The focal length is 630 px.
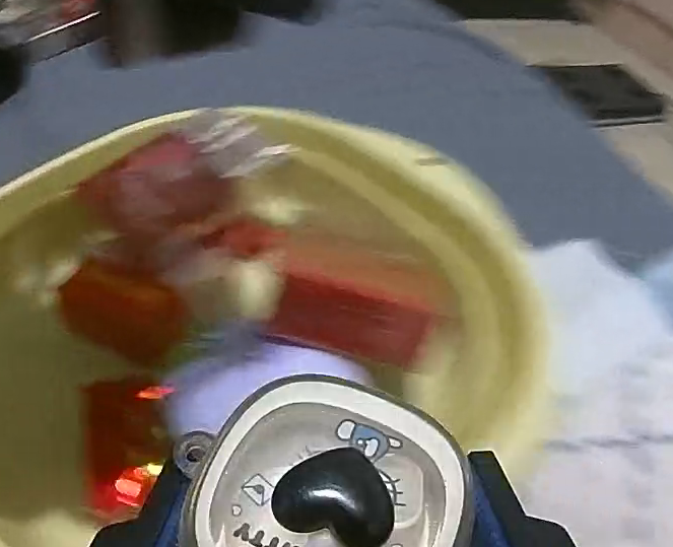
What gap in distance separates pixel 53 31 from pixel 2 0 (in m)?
0.077

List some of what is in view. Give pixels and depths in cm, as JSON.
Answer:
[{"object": "Hello Kitty case", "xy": [328, 523], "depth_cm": 8.7}]

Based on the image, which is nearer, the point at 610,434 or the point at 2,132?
the point at 610,434

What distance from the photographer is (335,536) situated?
0.087m

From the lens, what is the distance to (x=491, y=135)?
370 millimetres

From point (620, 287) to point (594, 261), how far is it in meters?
0.020

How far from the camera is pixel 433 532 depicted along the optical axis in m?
0.089

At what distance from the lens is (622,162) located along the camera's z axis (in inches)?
14.17

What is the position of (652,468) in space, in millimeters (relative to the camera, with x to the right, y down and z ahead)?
(127, 77, 219)

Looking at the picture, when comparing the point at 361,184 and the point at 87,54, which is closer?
the point at 361,184

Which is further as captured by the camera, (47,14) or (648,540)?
(47,14)

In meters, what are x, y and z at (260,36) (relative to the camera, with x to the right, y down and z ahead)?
(-0.058, -0.182, 0.451)

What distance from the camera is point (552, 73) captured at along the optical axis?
4.336 ft

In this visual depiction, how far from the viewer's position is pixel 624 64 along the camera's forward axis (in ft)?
4.924

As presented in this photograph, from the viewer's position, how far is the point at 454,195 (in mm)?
276

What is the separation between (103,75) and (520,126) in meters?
0.293

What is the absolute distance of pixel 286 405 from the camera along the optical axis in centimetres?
10.1

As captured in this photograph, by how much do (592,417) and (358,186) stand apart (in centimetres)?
15.0
